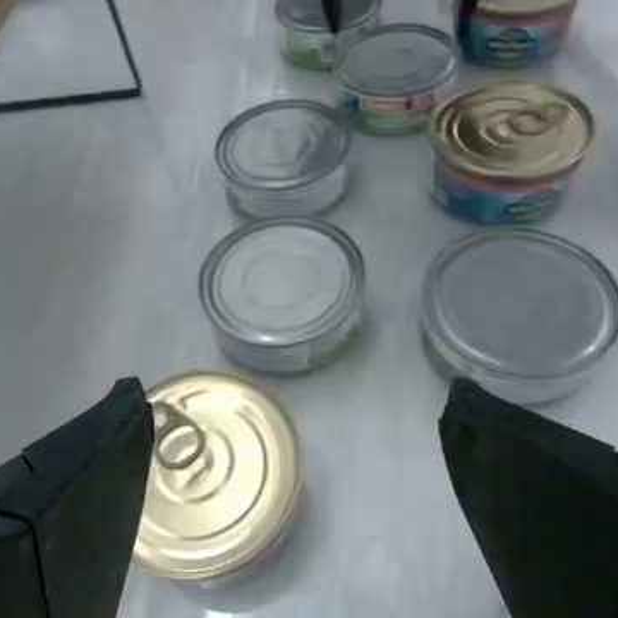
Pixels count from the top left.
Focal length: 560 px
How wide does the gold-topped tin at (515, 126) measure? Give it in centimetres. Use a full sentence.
The breadth of the gold-topped tin at (515, 126) is about 8.3cm.
